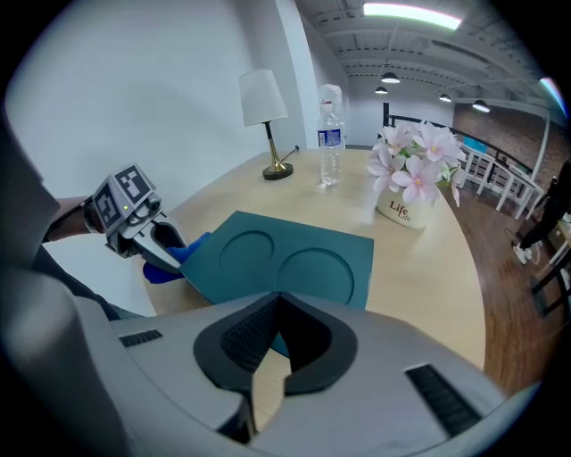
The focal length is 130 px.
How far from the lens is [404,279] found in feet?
0.52

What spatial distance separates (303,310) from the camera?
0.233 ft

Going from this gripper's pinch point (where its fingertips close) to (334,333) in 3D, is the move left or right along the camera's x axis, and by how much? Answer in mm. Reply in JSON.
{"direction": "right", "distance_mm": 29}

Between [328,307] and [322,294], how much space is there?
1.95 inches

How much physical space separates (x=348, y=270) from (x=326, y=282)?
27 mm

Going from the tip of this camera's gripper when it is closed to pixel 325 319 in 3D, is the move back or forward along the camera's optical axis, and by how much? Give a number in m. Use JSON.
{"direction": "back", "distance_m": 0.048}

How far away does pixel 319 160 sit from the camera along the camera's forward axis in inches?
23.44

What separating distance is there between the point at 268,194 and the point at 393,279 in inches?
15.61

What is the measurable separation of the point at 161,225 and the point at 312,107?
1522 mm

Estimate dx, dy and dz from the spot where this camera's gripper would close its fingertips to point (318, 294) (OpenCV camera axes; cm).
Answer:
(4.1, 1.4, 1.5)

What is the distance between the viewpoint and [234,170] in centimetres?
75.0

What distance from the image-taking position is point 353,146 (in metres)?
3.93

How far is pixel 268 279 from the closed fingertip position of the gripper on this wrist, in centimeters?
3.7

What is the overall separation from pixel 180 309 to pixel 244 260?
18.1cm

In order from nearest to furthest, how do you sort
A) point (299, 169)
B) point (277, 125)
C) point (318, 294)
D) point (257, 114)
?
point (318, 294) < point (257, 114) < point (299, 169) < point (277, 125)

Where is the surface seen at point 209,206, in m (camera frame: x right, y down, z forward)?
(-0.278, -0.075, 0.469)

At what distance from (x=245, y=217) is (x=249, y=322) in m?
0.19

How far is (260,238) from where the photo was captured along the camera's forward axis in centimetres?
19.3

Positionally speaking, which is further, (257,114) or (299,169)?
(299,169)

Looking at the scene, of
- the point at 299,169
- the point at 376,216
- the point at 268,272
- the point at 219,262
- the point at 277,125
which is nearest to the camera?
the point at 268,272

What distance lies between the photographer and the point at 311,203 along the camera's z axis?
350 millimetres

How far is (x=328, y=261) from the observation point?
0.477 ft

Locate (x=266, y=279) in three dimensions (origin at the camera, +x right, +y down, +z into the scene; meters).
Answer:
(-0.018, 0.059, 0.142)

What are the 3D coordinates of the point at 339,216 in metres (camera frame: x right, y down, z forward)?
(0.129, -0.023, 0.294)

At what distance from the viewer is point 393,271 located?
0.17 meters

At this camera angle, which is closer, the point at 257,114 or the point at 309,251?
the point at 309,251
